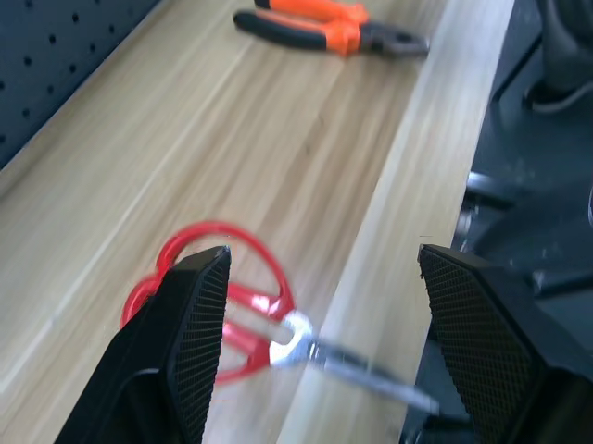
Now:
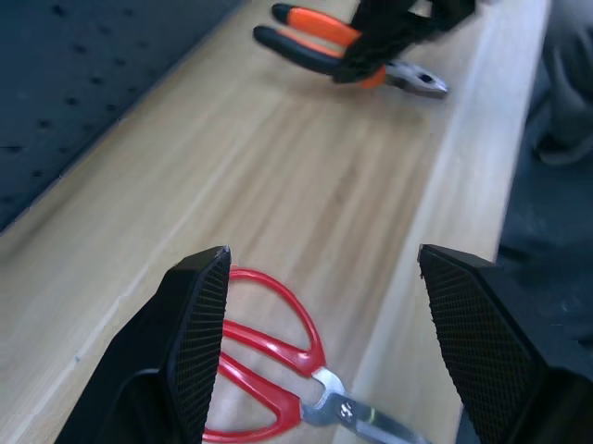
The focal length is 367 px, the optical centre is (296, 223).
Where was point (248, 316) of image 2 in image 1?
hidden
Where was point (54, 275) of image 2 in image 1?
[27, 237]
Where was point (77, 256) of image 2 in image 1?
[49, 218]
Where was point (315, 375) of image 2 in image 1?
[285, 322]
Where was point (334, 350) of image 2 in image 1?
[303, 295]
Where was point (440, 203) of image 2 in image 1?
[410, 151]
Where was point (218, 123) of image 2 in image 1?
[184, 78]
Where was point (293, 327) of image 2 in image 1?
[264, 275]
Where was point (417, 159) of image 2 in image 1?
[388, 107]
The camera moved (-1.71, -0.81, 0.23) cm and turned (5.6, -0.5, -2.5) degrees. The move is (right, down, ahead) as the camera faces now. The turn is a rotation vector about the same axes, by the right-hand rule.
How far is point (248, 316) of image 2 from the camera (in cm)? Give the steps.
Same point in image 1: hidden, so can't triangulate
Depth ≈ 20.6 cm
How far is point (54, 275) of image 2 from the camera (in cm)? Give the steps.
Same point in image 1: (27, 237)
Lens distortion: small
Without the rotation = (27, 237) rotated by (-5.6, 0.5, 2.5) degrees = (29, 261)
Disparity in x = 29 - 54 = -25 px
Pixels from centre = 29 - 296 = -267 px
Depth = (focal length × move right - pixels from centre × move ahead) / disparity = (367 × (-1.71) - (-267) × 0.23) / (-25) = (-627.57 - (-61.41)) / (-25) = -566.16 / (-25) = 22.6 cm
